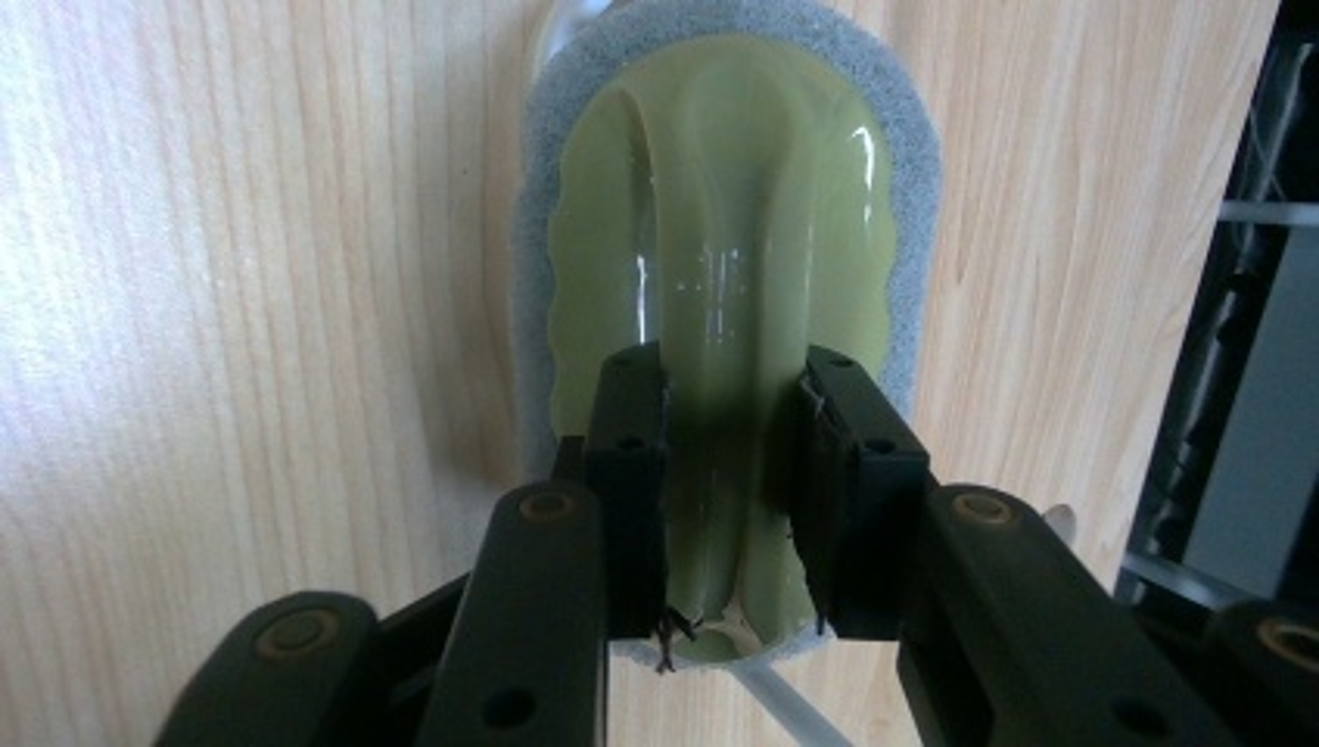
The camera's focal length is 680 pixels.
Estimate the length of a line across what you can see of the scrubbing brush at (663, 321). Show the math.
Real span ≈ 7.9 cm
Edges: (515, 305), (917, 350)
Span in pixels = √((917 - 515)² + (350 - 305)²) = 405 px
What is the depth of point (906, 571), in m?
0.077
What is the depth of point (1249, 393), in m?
1.453
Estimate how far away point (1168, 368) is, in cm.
35.3
